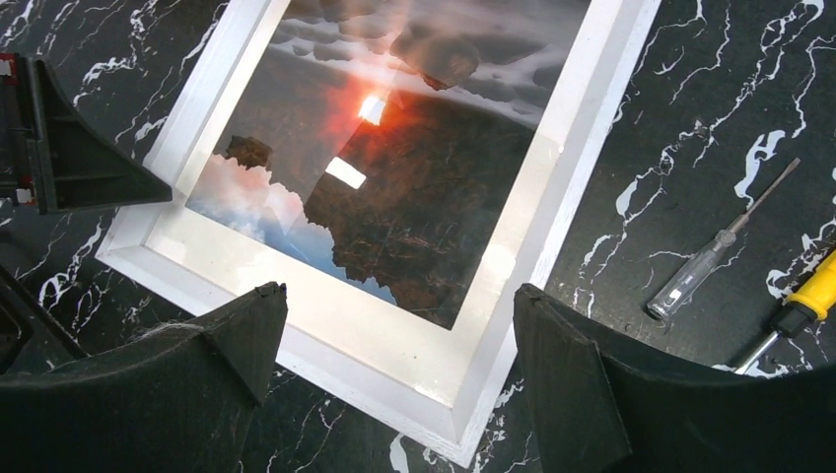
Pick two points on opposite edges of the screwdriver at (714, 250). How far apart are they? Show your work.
Physical size ≈ 13.9 cm
Edges: (653, 317), (798, 159)
Apparent size = sqrt((798 - 653)^2 + (317 - 159)^2) = 214 px
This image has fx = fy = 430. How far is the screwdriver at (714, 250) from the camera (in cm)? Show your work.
Depth = focal length * physical size / apparent size = 430 * 13.9 / 214 = 27.9 cm
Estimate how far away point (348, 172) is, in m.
0.337
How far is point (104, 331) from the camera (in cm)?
36.8
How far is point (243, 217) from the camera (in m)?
0.351
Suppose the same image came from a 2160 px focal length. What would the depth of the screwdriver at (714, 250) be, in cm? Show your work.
Depth = focal length * physical size / apparent size = 2160 * 13.9 / 214 = 140.3 cm
